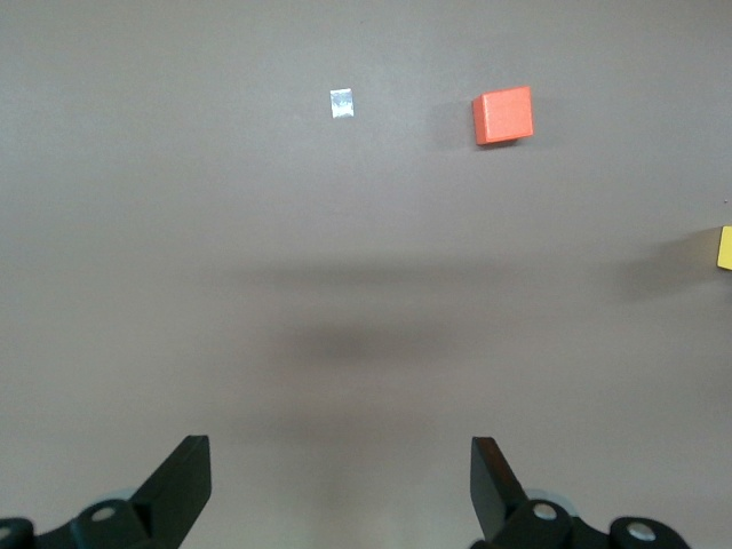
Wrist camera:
**Question:** Could you estimate how far point (528, 125) is from the camera?
**Answer:** 460 millimeters.

**Question:** Can you tell how far point (535, 310) is from the camera?
**Answer:** 556 millimeters.

**Question:** At what distance from the camera does point (248, 178) appear?
**Answer:** 526 millimeters.

**Question:** How far back from the lens is point (146, 340)?
**Answer:** 576 millimeters.

**Question:** depth of point (587, 116)
**Answer:** 503 millimeters.

**Question:** How far is it from point (146, 340) over to point (528, 125)?
**Answer:** 529 millimeters.

**Question:** Depth to point (472, 135), please.
**Answer:** 510 millimeters.

**Question:** From this vantage point, how far off is point (222, 173)?
**Answer:** 525 millimeters.

